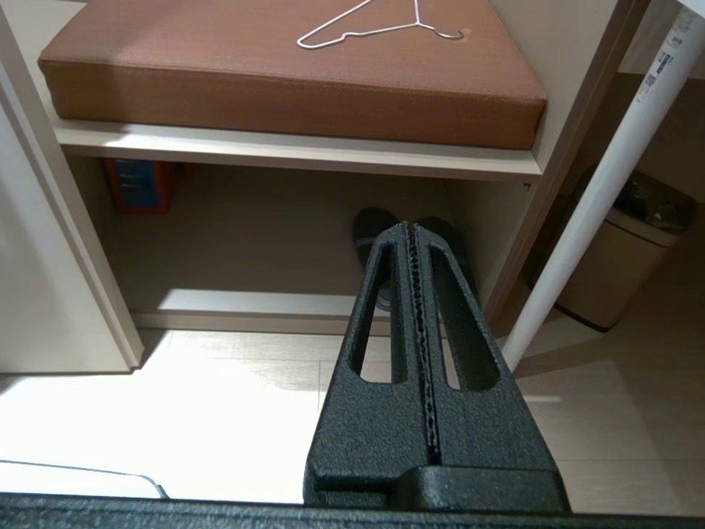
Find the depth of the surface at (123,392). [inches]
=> about 32.9 inches
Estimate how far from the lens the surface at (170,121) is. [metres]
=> about 0.662 metres
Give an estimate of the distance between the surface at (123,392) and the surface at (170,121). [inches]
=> about 19.1 inches
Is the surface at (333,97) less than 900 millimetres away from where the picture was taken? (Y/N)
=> Y
